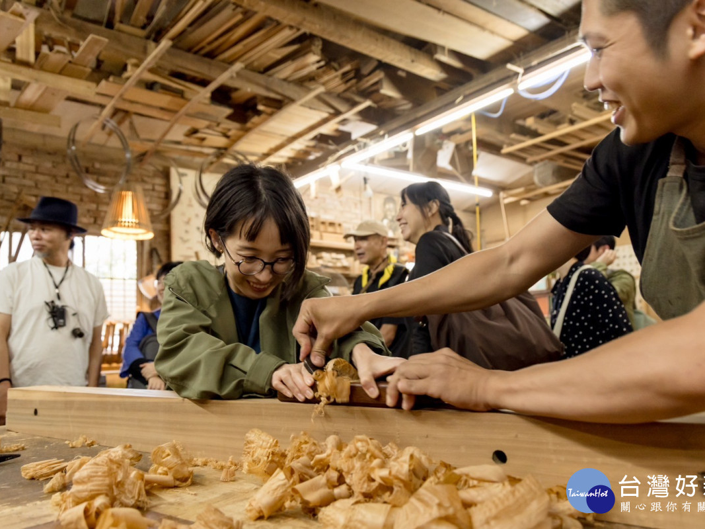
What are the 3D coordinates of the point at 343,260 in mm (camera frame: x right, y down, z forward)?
(-139, -67, 8329)

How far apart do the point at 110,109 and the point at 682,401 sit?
16.6 ft

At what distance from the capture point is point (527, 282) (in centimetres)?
127

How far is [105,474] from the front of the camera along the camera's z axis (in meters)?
0.91

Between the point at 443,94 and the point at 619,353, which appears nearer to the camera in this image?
the point at 619,353

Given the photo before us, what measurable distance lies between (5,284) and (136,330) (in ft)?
2.89

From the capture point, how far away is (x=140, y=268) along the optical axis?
7027mm

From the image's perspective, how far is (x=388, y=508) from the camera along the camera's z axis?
758 mm

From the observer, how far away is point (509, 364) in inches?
79.7

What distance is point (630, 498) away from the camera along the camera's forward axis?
0.79m

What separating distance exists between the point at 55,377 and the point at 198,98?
99.0 inches

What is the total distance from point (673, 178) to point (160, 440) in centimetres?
132

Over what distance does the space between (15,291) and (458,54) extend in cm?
386

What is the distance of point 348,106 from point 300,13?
173cm

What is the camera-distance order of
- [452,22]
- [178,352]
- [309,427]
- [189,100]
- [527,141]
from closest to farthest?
[309,427]
[178,352]
[452,22]
[189,100]
[527,141]

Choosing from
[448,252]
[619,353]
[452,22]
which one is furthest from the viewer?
[452,22]

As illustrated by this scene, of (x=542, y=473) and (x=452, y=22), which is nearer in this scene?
(x=542, y=473)

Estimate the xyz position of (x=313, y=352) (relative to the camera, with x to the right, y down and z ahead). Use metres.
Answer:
(-0.09, 0.21, 1.31)

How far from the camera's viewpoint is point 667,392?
69cm

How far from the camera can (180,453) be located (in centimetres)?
110

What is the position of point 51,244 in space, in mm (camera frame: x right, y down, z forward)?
(-1894, -123, 3462)

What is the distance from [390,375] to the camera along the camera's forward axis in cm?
111

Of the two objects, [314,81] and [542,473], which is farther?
[314,81]
